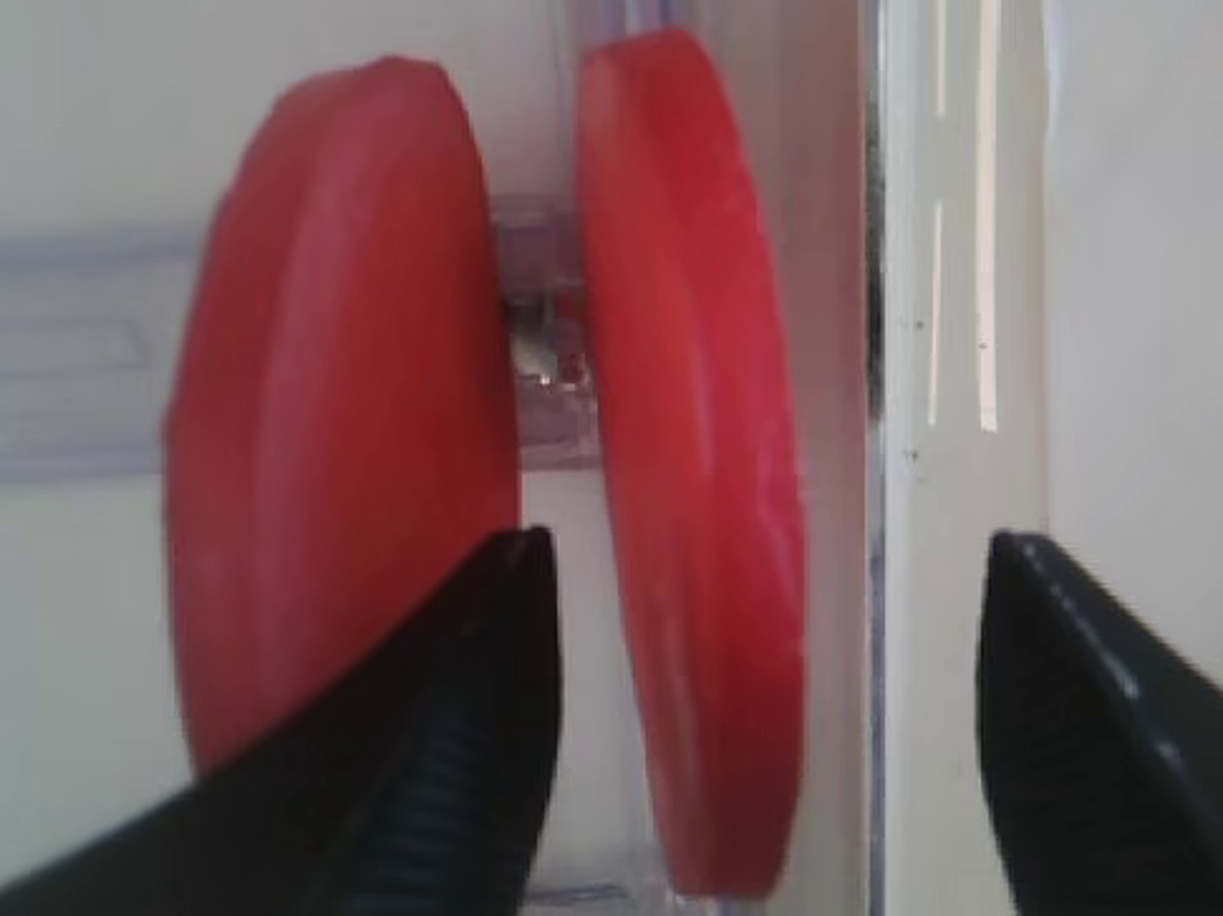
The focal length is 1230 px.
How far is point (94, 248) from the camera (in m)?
0.16
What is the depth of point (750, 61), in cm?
15.9
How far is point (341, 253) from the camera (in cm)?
9.4
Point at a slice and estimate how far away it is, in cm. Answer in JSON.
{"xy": [687, 334], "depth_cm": 8.9}
